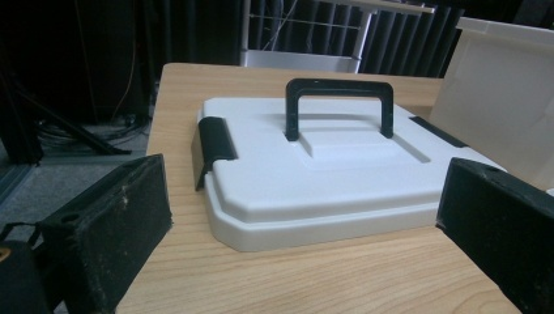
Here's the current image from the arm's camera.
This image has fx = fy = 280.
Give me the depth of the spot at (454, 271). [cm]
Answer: 16.9
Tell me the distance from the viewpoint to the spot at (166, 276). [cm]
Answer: 14.3
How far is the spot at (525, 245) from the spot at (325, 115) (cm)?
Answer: 22.5
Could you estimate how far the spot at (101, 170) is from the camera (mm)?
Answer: 1241
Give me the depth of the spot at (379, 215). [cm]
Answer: 18.1
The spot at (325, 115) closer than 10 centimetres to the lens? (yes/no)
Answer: No.
